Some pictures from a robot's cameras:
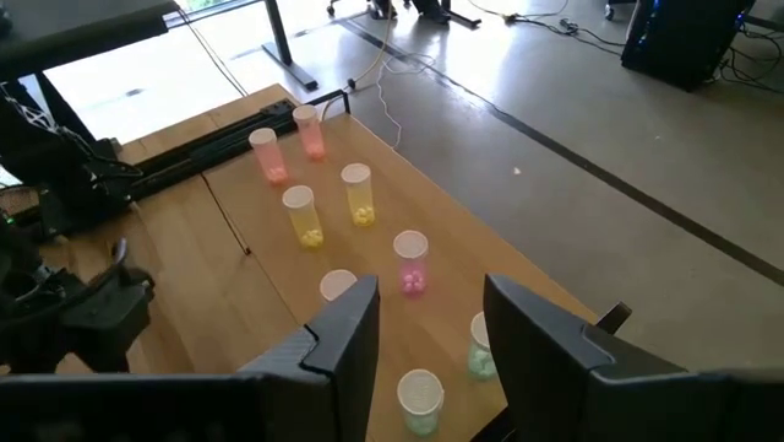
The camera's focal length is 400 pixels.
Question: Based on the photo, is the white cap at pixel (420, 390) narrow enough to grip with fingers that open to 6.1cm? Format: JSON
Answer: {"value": true}

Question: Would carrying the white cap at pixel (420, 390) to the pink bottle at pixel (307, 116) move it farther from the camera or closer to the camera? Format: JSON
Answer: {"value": "farther"}

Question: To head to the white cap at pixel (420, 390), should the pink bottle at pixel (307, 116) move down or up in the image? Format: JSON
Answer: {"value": "down"}

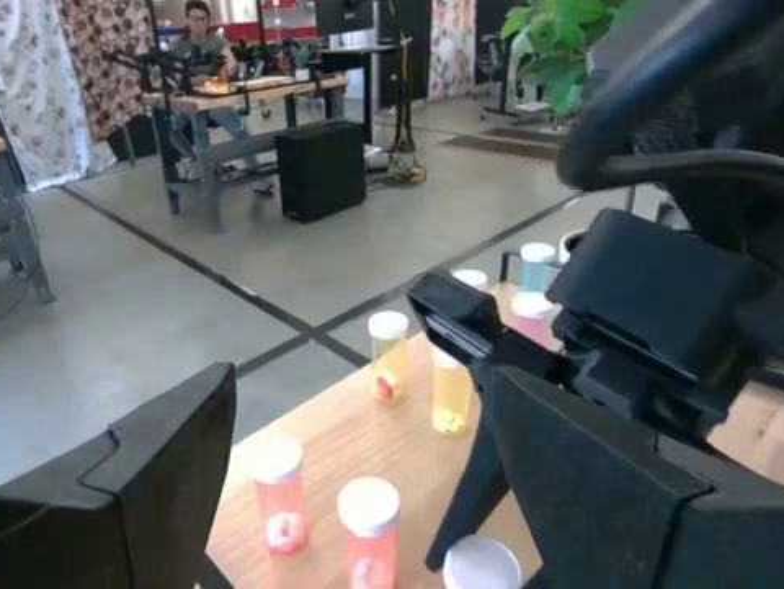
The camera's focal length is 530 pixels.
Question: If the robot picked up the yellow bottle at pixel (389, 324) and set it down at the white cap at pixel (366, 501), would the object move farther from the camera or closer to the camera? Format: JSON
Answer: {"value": "closer"}

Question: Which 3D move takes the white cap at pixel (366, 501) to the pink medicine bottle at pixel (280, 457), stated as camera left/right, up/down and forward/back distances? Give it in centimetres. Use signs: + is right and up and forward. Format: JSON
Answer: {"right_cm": -4, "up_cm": 1, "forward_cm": 3}

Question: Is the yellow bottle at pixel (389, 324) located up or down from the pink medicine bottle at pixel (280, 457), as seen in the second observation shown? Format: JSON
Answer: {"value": "up"}

